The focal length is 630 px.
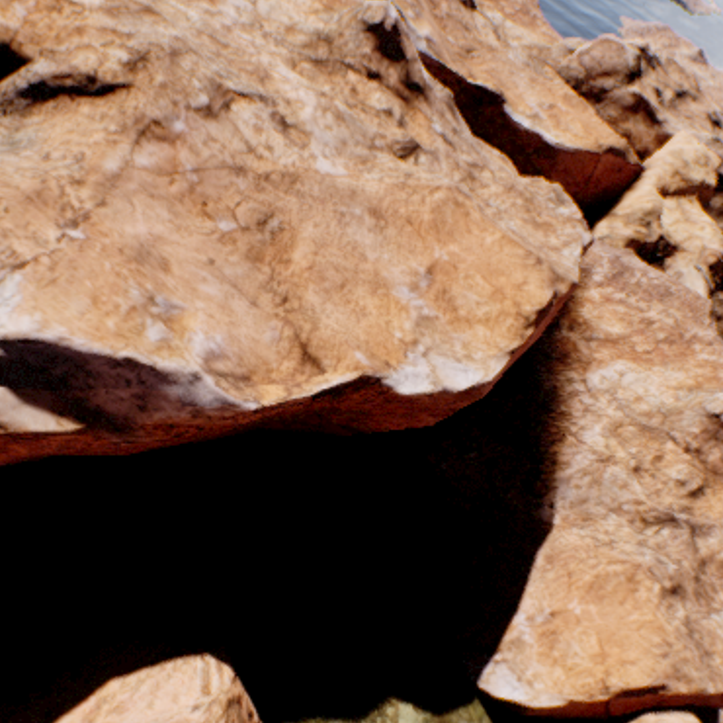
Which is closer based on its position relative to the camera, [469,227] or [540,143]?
[469,227]

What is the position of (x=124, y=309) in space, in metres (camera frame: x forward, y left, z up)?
(14.75, 5.62, 1.13)

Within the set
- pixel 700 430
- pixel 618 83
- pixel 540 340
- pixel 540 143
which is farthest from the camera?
pixel 618 83

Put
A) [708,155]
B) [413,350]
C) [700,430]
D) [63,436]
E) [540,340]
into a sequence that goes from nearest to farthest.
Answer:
1. [63,436]
2. [413,350]
3. [700,430]
4. [540,340]
5. [708,155]

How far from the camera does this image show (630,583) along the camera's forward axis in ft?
85.0

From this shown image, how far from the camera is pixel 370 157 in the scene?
27.4 metres

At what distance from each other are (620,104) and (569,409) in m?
41.6

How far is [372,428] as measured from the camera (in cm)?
2237

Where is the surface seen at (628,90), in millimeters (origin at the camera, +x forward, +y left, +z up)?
(64099, -24474, 24366)

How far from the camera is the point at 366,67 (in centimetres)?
3405

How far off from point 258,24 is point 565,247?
1848 cm

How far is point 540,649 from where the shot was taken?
2408cm

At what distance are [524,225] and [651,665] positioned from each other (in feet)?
66.9

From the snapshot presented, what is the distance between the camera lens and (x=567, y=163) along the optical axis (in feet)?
158

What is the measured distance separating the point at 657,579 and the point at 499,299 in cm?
1407

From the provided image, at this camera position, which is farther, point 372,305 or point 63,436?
point 372,305

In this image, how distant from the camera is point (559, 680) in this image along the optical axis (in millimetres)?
23162

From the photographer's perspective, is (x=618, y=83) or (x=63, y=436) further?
(x=618, y=83)

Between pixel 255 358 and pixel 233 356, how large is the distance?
2.54 feet

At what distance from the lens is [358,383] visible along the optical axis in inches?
713

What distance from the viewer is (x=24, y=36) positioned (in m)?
19.9

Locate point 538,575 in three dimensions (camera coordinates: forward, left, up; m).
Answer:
(26.39, -7.59, -9.35)

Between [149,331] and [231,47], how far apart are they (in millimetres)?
18271
